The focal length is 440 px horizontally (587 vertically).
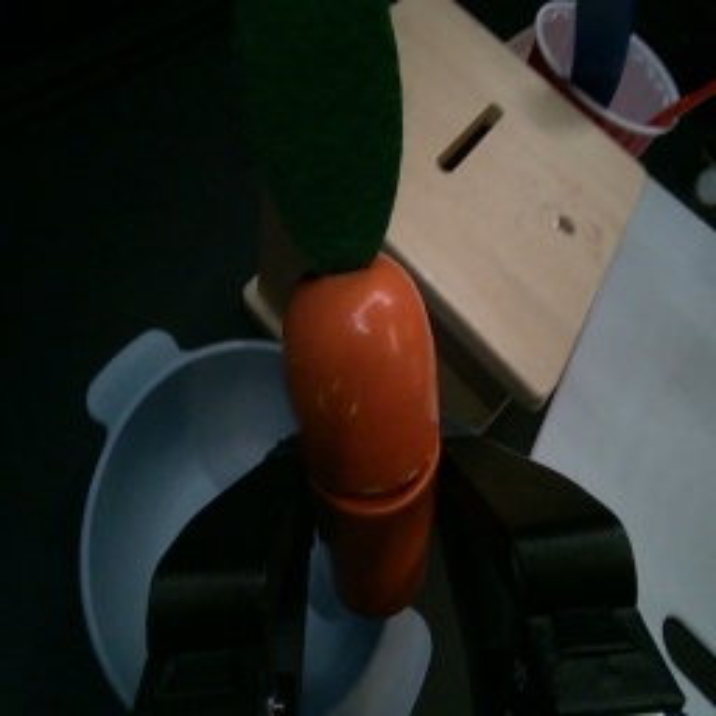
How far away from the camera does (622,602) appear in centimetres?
7.2

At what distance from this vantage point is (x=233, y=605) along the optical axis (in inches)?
2.74

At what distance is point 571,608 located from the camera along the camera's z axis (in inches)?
2.82

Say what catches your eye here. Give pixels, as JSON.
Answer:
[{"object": "carrot", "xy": [364, 423]}, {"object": "bowl", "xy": [183, 518]}]

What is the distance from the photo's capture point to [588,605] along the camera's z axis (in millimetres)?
72

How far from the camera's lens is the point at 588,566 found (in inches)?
2.82
